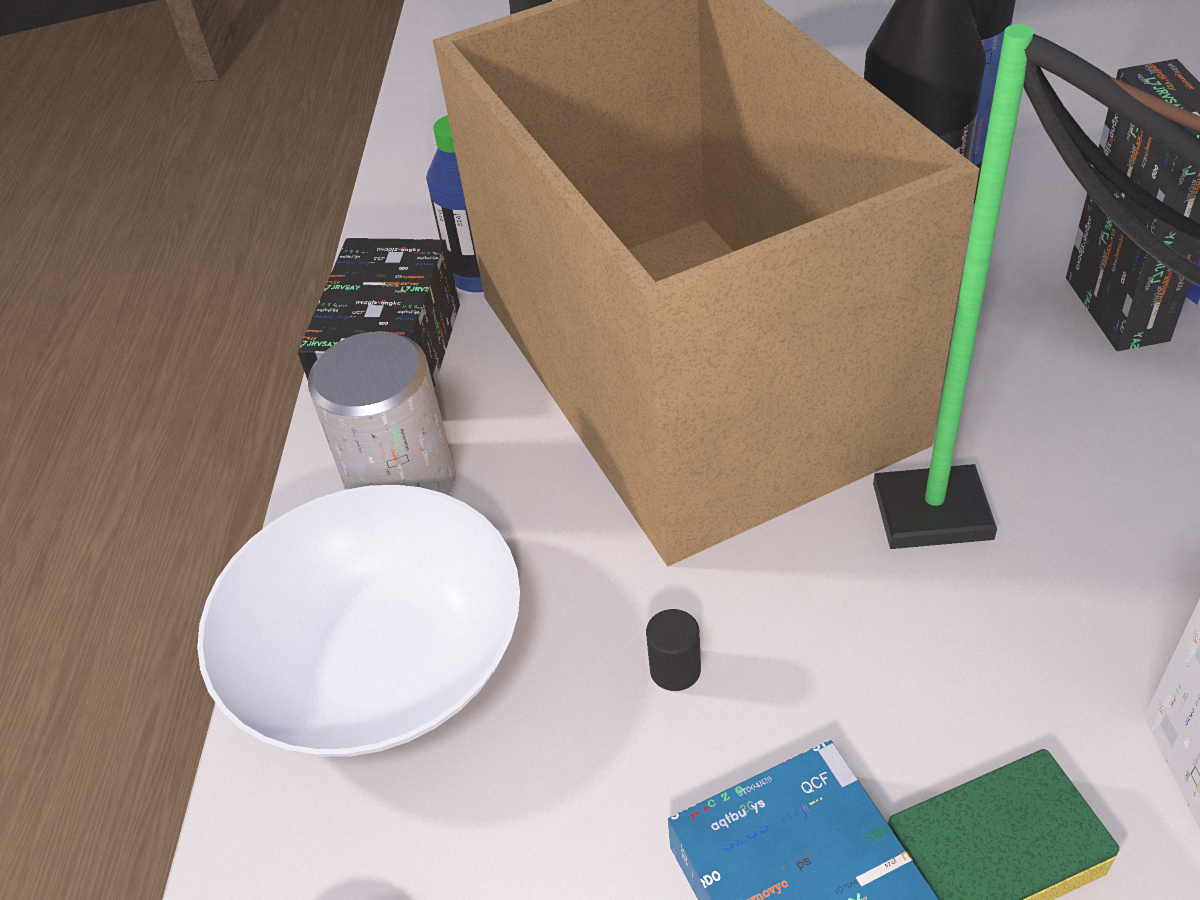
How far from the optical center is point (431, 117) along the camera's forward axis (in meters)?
1.139

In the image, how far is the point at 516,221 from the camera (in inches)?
30.71

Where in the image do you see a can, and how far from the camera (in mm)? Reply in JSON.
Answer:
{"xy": [381, 413], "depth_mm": 733}

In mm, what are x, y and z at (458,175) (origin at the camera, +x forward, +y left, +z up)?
(891, 103, 199)

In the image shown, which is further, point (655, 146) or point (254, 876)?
point (655, 146)

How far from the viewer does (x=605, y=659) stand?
72.7 centimetres

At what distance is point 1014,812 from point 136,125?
7.795 feet

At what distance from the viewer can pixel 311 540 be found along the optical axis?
768mm

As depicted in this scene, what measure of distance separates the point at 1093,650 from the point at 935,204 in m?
0.271

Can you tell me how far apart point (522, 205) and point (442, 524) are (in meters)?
0.203

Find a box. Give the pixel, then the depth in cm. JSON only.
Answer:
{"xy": [1112, 260], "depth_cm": 84.2}

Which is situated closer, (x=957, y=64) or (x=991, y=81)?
(x=957, y=64)

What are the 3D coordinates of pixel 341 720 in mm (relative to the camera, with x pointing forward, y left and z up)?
(708, 149, -156)

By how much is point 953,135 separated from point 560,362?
0.971 feet

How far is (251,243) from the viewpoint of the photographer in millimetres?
2208

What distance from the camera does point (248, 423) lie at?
6.226ft

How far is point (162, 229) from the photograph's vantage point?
2.259 m

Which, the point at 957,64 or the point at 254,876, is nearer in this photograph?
the point at 254,876

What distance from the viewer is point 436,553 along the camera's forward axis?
76.8 centimetres
